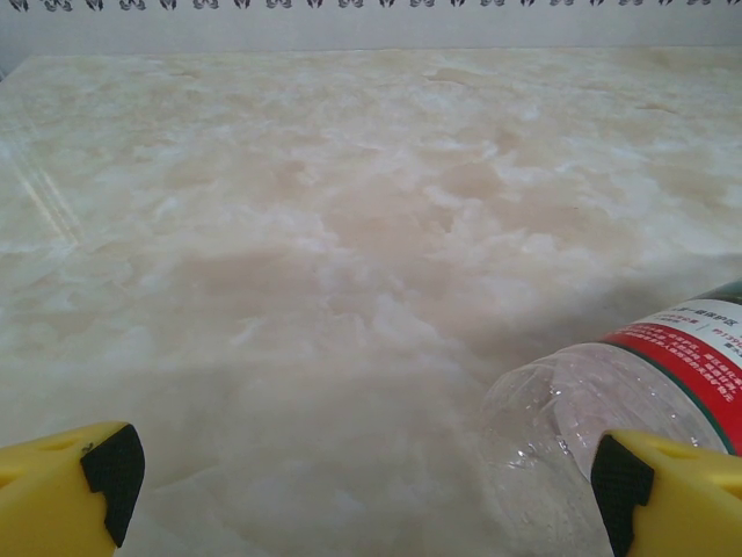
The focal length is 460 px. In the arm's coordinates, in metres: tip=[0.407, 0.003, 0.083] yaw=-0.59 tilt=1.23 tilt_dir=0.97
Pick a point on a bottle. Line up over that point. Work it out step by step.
Bottle: pixel (663, 376)
Where the gripper would land: (361, 543)
Offset right in the image ≈ 0.075 m
Offset up in the image ≈ 0.023 m
Image right, in the arm's axes = (cos(yaw), sin(yaw)) = (cos(-0.59), sin(-0.59)) = (0.831, -0.556)
Image up, in the arm's axes = (-sin(yaw), cos(yaw)) = (0.556, 0.831)
Move = offset right * image right + offset up * image up = 0.075 * (0.831, -0.556) + 0.023 * (0.556, 0.831) = (0.075, -0.023) m
Goal = tip + move = (0.407, 0.003) + (0.075, -0.023) = (0.482, -0.020) m
Length of the move = sqrt(0.075^2 + (-0.023)^2) = 0.078 m
Lined up before moving (within 0.02 m)? 0.078 >= 0.02, so no
